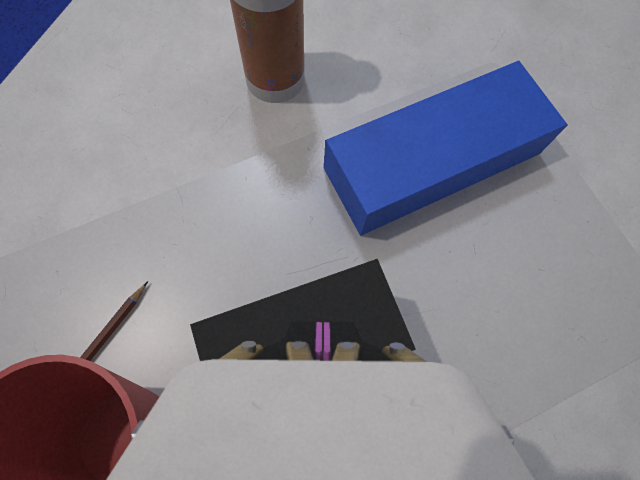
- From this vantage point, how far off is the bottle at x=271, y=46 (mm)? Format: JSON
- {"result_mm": 302}
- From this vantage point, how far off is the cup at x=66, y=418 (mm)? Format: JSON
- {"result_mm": 259}
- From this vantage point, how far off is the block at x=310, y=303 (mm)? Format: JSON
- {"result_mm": 232}
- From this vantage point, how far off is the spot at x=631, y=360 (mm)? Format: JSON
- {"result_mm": 301}
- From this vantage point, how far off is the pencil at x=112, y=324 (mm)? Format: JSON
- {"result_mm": 294}
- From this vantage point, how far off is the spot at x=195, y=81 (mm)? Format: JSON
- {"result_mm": 366}
